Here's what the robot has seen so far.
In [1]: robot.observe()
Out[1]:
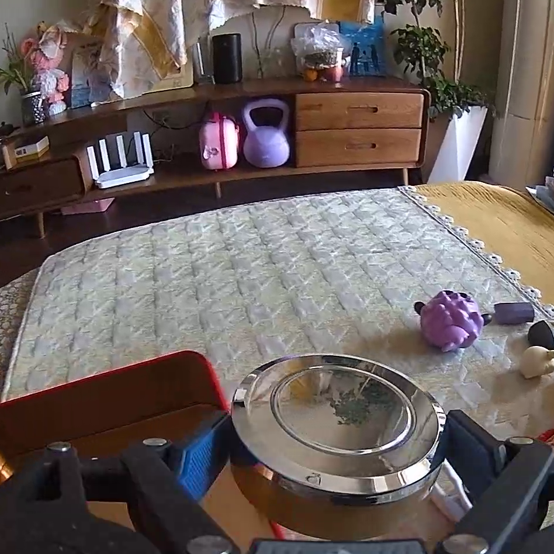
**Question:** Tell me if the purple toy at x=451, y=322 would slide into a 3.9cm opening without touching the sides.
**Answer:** No

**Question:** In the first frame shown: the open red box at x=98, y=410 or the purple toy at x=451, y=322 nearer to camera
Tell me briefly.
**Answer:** The closer one is the open red box.

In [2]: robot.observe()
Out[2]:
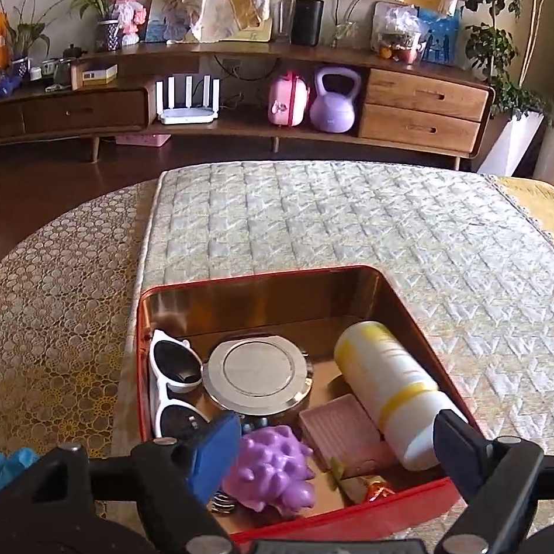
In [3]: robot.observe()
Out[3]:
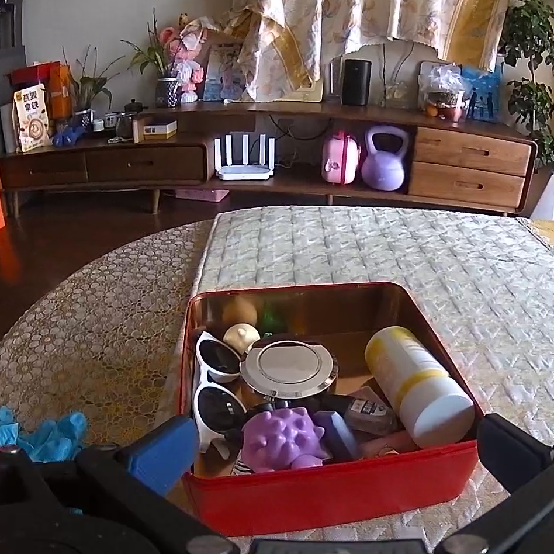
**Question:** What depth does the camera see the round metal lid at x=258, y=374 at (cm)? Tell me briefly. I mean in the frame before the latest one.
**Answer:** The camera is 28.2cm from the round metal lid at x=258, y=374.

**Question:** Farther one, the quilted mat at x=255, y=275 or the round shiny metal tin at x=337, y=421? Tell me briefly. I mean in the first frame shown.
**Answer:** The quilted mat, I'd say.

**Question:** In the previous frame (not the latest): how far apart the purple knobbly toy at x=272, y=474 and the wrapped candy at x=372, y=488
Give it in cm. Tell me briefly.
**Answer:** Close to 5.8cm.

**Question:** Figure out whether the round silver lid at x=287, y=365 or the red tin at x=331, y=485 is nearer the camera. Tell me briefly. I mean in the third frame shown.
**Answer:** The red tin is nearer.

